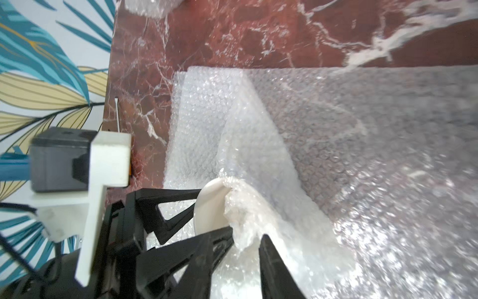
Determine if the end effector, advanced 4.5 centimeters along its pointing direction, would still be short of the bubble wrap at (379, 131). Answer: yes
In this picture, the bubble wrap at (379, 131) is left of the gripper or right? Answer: right
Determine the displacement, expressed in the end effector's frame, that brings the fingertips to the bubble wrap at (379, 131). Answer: right: 13.5 centimeters, up: 3.0 centimeters, forward: 8.6 centimeters
